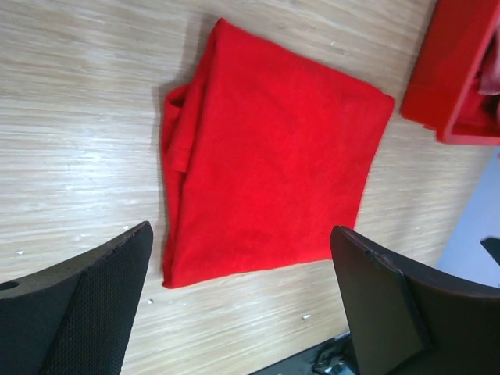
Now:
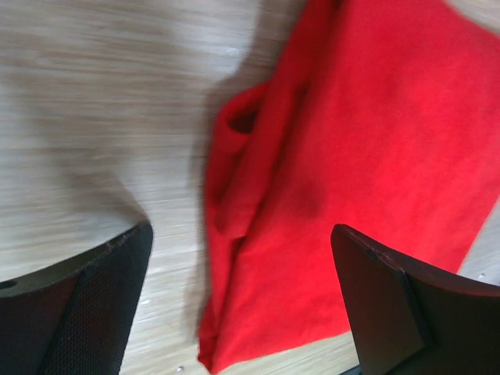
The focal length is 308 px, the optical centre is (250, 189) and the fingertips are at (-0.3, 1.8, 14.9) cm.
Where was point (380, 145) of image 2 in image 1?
[258, 120]
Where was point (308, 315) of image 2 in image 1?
[237, 244]
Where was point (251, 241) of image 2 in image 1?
[190, 177]
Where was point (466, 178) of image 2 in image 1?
[333, 151]
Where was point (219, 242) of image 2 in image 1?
[171, 178]
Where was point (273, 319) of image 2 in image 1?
[212, 243]
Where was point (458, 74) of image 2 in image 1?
[296, 81]
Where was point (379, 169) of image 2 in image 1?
[262, 135]
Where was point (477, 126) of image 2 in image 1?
[322, 113]
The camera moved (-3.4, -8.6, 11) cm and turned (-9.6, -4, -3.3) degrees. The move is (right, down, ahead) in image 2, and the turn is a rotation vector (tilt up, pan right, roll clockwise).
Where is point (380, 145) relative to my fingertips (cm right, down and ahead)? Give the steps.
In image 1: (258, 120)
Lens distortion: small
Corrected for the turn = (258, 120) rotated by (9.6, 4, 3.3) degrees = (286, 64)
Disparity in x = 286 − 380 = -94 px
Pixels from centre = 286 − 250 = 36 px
Depth = (focal length × move right − pixels from centre × move ahead) ÷ disparity = (308 × (-3.4) − 36 × 11) ÷ (-94) = (-1047.2 − 396) ÷ (-94) = -1443.2 ÷ (-94) = 15.4 cm
Right of the camera = (x − centre x) × depth ÷ focal length = (380 − 250) × 15.4 ÷ 308 = 6.5 cm
Down from the camera = (y − centre y) × depth ÷ focal length = (145 − 189) × 15.4 ÷ 308 = -2.2 cm
Offset = (right, down, depth) − fingertips = (6.5, -2.2, 15.4) − (-0.3, 1.8, 14.9) = (6.8, -4.0, 0.5) cm
Between the fingers? no
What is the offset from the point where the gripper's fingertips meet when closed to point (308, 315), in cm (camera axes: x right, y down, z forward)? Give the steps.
In image 1: (237, 244)
Lens distortion: small
Corrected for the turn = (237, 244) rotated by (9.6, 4, 3.3) degrees = (257, 192)
Disparity in y = 192 − 315 = -123 px
Pixels from centre = 192 − 189 = 3 px
Depth = (focal length × move down − pixels from centre × move ahead) ÷ disparity = (308 × (-8.6) − 3 × 11) ÷ (-123) = (-2648.8 − 33) ÷ (-123) = -2681.8 ÷ (-123) = 21.8 cm
Right of the camera = (x − centre x) × depth ÷ focal length = (308 − 250) × 21.8 ÷ 308 = 4.1 cm
Down from the camera = (y − centre y) × depth ÷ focal length = (315 − 189) × 21.8 ÷ 308 = 8.9 cm
Offset = (right, down, depth) − fingertips = (4.1, 8.9, 21.8) − (-0.3, 1.8, 14.9) = (4.4, 7.1, 6.9) cm
Between the fingers? no
